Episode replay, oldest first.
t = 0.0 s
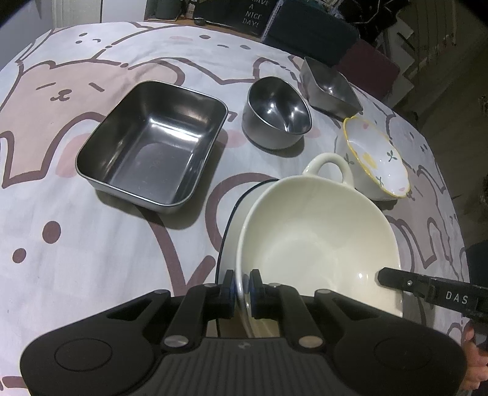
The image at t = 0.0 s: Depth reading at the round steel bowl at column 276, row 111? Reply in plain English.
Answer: The round steel bowl at column 276, row 111 appears at a camera distance of 30.4 cm.
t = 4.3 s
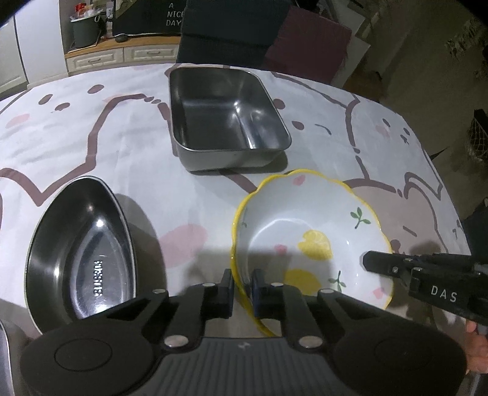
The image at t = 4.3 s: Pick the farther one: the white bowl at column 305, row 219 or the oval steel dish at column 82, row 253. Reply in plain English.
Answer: Of the white bowl at column 305, row 219 and the oval steel dish at column 82, row 253, the one farther from the camera is the white bowl.
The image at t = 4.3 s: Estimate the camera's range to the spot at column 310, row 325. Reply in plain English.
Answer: The camera sees the spot at column 310, row 325 at a depth of 6.7 cm.
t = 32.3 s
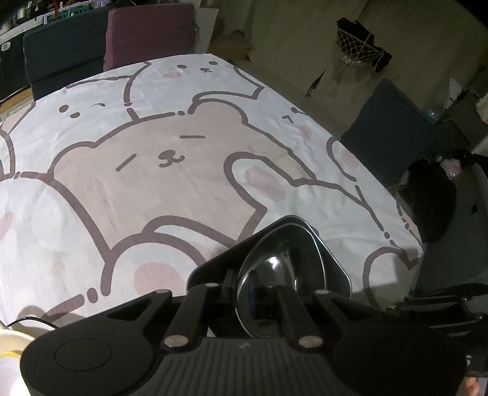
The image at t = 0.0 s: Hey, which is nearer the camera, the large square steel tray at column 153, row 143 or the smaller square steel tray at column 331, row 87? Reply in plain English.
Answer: Between the large square steel tray at column 153, row 143 and the smaller square steel tray at column 331, row 87, the one closer to the camera is the large square steel tray.
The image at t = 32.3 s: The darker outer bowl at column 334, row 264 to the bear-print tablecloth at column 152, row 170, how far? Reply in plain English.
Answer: Going straight from the darker outer bowl at column 334, row 264 to the bear-print tablecloth at column 152, row 170 covers 23.8 cm.
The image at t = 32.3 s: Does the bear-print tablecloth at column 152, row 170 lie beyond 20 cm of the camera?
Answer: yes
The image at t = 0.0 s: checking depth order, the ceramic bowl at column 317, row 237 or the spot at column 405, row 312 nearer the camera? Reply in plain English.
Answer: Of the ceramic bowl at column 317, row 237 and the spot at column 405, row 312, the camera is closer to the ceramic bowl at column 317, row 237.
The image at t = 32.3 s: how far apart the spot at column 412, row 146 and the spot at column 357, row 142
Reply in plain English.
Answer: The 3D distance between the spot at column 412, row 146 and the spot at column 357, row 142 comes to 31.3 cm.
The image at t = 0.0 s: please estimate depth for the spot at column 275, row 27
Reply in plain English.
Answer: The spot at column 275, row 27 appears at a camera distance of 77.7 cm.
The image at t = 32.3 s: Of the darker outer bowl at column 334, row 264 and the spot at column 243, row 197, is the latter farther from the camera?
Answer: yes
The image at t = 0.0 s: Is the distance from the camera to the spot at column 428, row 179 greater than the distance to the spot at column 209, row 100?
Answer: yes
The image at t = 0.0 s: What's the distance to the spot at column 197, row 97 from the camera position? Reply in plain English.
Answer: The range from the camera to the spot at column 197, row 97 is 21.1 cm.
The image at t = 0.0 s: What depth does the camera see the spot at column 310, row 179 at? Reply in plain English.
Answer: Seen from the camera, the spot at column 310, row 179 lies at a depth of 19.0 cm.
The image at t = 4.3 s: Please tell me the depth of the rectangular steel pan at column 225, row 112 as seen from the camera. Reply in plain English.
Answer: The camera sees the rectangular steel pan at column 225, row 112 at a depth of 25.8 cm.
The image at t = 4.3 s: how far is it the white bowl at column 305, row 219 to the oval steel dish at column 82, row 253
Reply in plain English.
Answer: The distance separating the white bowl at column 305, row 219 and the oval steel dish at column 82, row 253 is roughly 19.7 cm.
